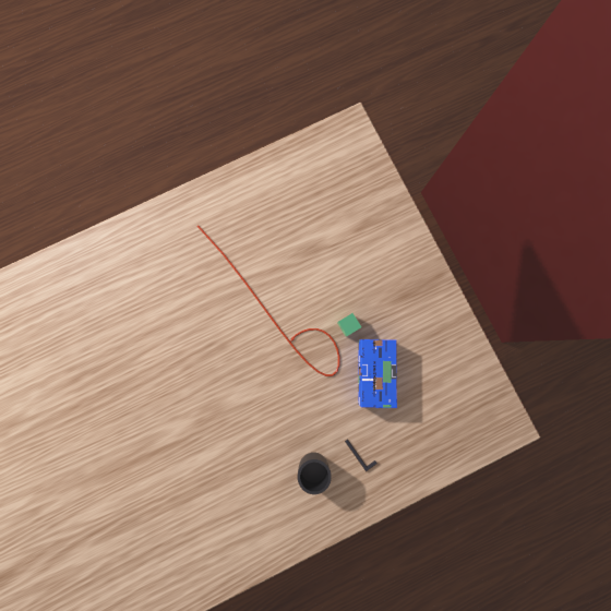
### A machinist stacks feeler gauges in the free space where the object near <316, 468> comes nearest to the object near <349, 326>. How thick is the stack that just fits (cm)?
16.0

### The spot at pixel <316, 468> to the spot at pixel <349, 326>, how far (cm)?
19.2

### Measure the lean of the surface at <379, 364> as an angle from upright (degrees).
90

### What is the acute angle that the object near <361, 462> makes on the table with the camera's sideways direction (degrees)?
54

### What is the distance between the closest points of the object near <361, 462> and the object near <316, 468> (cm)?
3.4

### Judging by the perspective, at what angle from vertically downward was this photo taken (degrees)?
6

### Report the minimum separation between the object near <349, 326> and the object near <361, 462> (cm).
13.8

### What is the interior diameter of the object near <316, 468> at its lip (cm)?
3.5

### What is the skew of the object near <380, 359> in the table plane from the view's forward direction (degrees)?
2

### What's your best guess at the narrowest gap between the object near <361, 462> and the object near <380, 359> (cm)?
4.8

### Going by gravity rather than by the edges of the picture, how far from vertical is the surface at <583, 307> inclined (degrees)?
0

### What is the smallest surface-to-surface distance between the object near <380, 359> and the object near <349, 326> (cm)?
1.3

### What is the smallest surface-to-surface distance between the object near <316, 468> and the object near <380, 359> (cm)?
8.2

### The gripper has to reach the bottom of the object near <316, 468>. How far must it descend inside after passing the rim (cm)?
3.2

